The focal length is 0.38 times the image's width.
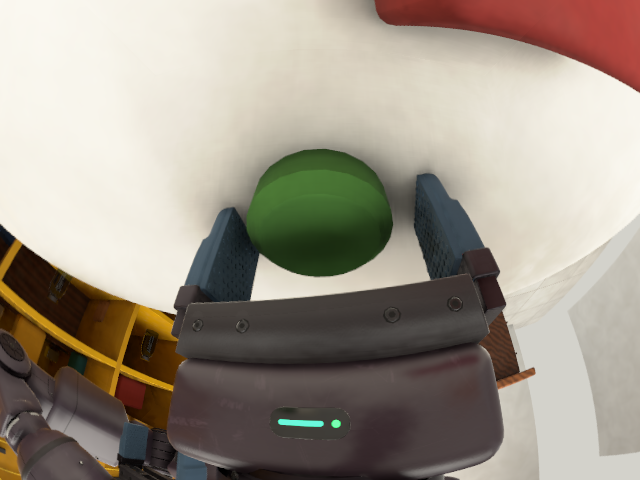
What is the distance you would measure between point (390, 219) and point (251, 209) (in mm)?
62

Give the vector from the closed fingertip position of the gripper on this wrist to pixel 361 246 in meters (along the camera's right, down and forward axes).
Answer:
(0.015, 0.016, -0.018)

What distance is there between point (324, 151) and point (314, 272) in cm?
6.2

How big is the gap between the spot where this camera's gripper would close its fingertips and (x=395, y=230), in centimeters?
4.1

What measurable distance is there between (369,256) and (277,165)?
61 mm

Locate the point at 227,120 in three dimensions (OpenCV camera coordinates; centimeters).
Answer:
(-3.9, -5.1, 9.0)

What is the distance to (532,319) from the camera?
264.6 centimetres

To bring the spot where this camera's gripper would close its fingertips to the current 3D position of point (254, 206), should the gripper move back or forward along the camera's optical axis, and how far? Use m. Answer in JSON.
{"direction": "back", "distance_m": 0.030}

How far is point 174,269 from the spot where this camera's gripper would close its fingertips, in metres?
0.135

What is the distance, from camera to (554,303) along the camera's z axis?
2.294m

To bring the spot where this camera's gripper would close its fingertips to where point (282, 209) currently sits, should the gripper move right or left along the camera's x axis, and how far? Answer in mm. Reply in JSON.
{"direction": "left", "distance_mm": 19}

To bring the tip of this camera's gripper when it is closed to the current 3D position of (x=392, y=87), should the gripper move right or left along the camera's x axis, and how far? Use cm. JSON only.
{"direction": "right", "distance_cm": 2.4}

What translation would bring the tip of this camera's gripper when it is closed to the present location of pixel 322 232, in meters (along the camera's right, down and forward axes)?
(-0.003, 0.010, -0.025)

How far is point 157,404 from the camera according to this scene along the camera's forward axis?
1072 mm

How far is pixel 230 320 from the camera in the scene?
0.069 m

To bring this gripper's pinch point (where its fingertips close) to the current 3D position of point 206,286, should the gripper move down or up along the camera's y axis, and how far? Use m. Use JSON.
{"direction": "down", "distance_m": 0.032}

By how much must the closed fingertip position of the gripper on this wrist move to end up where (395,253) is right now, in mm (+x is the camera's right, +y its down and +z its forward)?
(45, 22, 23)

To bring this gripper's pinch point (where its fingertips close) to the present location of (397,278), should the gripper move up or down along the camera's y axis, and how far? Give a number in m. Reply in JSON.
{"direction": "down", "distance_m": 0.042}

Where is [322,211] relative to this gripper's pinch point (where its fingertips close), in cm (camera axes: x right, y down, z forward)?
(-0.3, 0.1, -3.4)

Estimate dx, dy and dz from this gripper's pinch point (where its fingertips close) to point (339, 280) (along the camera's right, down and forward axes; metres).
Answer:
(0.010, 0.043, 0.047)
